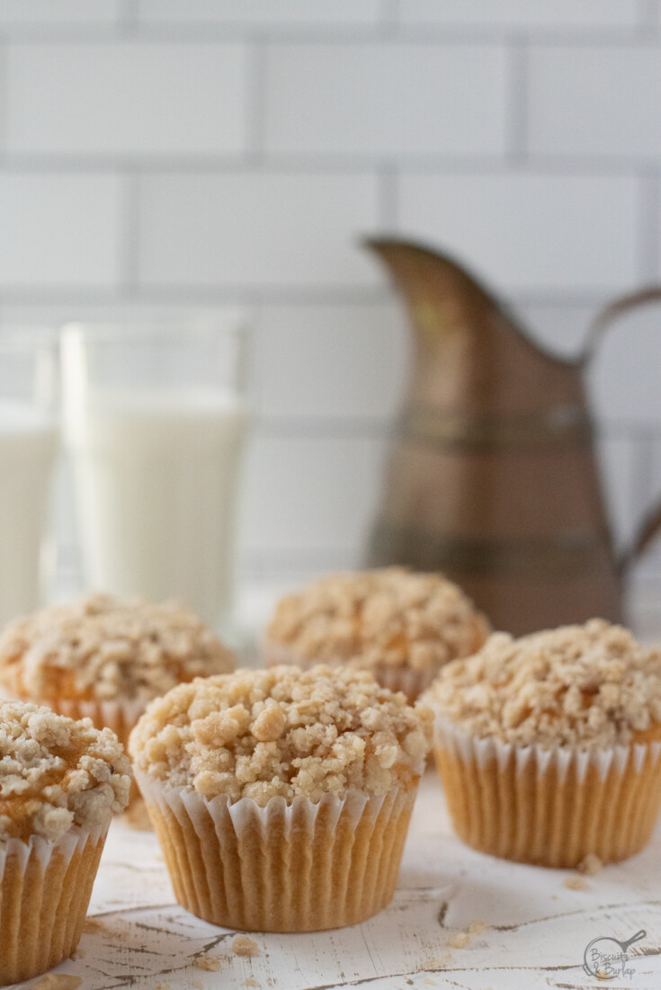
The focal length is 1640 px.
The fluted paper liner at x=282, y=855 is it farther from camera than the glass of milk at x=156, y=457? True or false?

false

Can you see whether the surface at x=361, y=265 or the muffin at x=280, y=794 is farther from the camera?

surface at x=361, y=265

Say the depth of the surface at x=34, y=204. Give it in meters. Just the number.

0.736

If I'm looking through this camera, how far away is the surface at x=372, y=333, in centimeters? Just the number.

74.4

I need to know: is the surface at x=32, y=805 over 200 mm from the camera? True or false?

true

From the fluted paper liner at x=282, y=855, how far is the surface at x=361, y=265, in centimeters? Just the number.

37.3

